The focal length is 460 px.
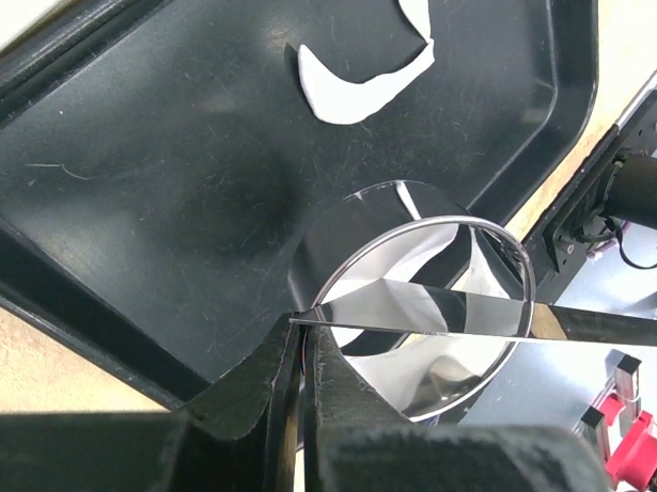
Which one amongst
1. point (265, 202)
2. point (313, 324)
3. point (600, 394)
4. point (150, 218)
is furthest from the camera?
point (600, 394)

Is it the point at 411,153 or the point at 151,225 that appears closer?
the point at 151,225

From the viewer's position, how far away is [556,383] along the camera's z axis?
593 millimetres

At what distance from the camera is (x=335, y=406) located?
0.251ft

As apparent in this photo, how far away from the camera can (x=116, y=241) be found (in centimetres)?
18.2

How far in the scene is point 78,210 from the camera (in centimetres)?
16.9

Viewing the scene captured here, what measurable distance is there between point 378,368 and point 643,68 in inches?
17.15

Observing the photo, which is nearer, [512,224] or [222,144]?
[222,144]

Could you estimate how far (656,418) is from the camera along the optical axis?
36.41 inches

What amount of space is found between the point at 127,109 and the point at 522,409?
0.55m

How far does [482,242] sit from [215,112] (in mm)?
116

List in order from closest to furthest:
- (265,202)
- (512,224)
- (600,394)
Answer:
1. (265,202)
2. (512,224)
3. (600,394)

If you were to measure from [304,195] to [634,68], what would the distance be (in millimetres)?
367

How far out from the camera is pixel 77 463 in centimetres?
3.1

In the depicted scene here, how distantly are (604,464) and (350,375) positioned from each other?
3.378 ft

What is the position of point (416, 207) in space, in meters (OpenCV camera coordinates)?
(0.026, -0.012, 0.139)

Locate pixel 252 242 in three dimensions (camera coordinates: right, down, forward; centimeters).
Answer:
(-3.7, -0.2, 22.3)

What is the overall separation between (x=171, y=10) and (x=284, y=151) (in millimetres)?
74

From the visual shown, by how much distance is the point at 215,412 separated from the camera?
72 mm

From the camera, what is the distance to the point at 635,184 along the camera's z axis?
41.0 cm

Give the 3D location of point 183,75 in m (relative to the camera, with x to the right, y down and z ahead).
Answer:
(-0.055, -0.065, 0.174)

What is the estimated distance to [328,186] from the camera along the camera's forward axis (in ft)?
0.79

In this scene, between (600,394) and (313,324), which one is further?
(600,394)
